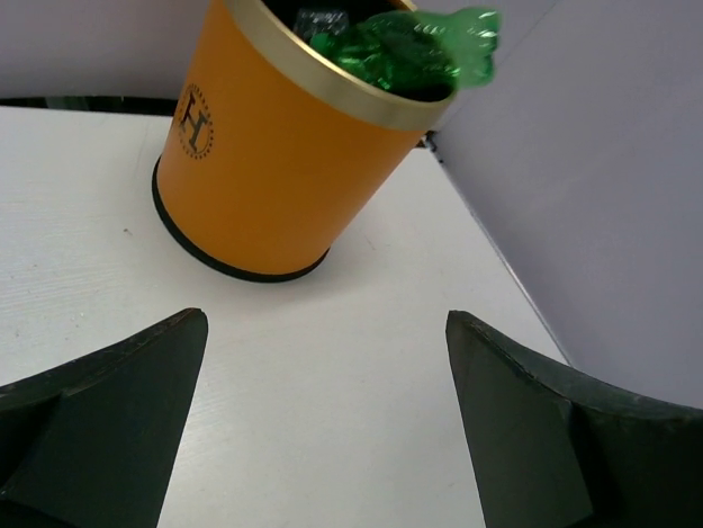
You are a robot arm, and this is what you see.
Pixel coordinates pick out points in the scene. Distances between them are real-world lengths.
### Work out how far pixel <11, 336> is from pixel <120, 73>.
33.9cm.

### Quick one: depth of pixel <494, 153>?
84.8cm.

### what is distance of pixel <18, 146> to the camera
43.8cm.

### What's the depth of pixel <11, 336> in this frame?
35.0cm.

### For this image, determine the depth of pixel <648, 381>.
71.3cm.

### What's the z-distance of pixel <566, 99> from the camera?
73.9cm.

